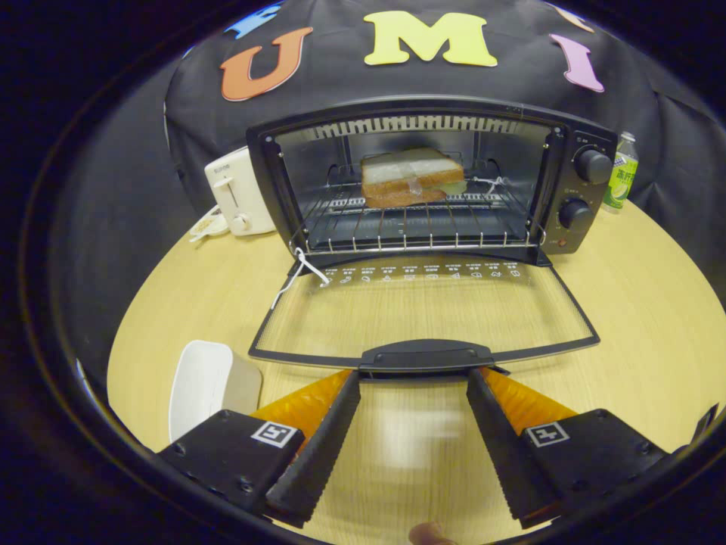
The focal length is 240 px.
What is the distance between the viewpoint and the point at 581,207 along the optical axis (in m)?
0.138

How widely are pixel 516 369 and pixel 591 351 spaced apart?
77 mm

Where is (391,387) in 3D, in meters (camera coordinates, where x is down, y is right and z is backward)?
(0.094, 0.016, -0.155)

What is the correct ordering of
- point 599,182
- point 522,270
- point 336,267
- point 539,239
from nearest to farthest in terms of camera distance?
1. point 599,182
2. point 539,239
3. point 522,270
4. point 336,267

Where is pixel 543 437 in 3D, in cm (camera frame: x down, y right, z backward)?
(6.4, 5.5, -4.4)

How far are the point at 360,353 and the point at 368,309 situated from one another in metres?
0.049

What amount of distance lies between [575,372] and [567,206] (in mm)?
166

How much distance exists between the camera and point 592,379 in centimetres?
10.7

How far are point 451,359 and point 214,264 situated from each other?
13.56 inches

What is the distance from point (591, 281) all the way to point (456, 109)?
0.236 meters

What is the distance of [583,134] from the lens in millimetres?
94

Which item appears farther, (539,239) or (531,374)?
(539,239)

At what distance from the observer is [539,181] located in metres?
0.150

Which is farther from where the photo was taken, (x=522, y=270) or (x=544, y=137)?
(x=522, y=270)

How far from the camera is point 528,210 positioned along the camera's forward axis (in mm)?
180

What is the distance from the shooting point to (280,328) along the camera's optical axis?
0.210m

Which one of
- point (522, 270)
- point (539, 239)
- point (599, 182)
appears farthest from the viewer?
point (522, 270)

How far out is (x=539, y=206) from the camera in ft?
0.537

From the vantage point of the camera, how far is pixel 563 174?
0.129 meters

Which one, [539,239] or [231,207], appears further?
[231,207]

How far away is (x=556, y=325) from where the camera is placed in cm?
15.6

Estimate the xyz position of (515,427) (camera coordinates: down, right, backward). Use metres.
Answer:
(0.071, 0.055, -0.062)

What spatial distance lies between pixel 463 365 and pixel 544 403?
5.8cm
